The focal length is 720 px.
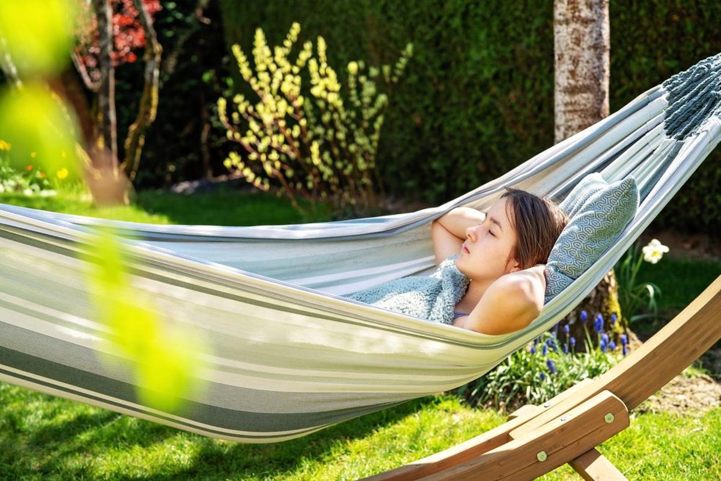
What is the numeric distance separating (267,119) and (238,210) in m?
1.53

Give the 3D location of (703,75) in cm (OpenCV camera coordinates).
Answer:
(97, -47, 204)

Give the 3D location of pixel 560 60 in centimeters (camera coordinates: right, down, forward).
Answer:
(70, -63, 253)

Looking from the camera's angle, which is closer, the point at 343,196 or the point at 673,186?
the point at 673,186

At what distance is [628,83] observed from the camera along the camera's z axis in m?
3.73

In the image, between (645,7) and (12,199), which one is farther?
(12,199)

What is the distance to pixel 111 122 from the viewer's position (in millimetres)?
5227

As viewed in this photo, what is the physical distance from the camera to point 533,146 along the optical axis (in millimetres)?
4242

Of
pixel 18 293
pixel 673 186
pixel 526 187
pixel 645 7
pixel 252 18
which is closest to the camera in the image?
pixel 18 293

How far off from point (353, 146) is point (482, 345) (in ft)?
10.2

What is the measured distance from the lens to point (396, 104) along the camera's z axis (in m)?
5.13

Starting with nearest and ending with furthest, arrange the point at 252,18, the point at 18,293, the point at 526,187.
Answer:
the point at 18,293 → the point at 526,187 → the point at 252,18

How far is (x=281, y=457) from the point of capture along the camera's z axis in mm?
2174

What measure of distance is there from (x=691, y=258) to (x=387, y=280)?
236cm

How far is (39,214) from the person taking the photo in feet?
4.68

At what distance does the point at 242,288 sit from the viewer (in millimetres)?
1410

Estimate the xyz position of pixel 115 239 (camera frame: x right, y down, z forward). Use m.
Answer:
(-0.10, 0.00, 0.29)

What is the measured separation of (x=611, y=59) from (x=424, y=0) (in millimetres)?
1380

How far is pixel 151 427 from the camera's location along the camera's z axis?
7.84 ft

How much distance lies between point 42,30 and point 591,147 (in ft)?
6.62

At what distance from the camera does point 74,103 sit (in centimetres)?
482

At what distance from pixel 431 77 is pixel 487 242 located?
3123 millimetres

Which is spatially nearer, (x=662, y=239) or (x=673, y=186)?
(x=673, y=186)
